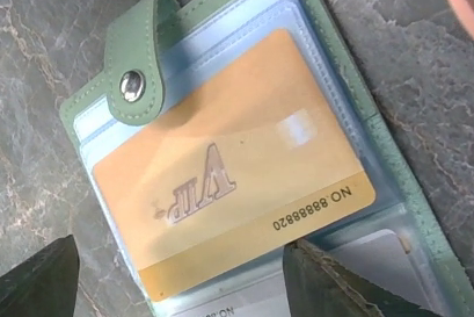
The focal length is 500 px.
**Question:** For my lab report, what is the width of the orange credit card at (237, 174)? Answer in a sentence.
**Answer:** I'd estimate 5.4 centimetres.

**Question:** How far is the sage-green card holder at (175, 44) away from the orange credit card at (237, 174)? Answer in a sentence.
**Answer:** It's about 4.6 centimetres.

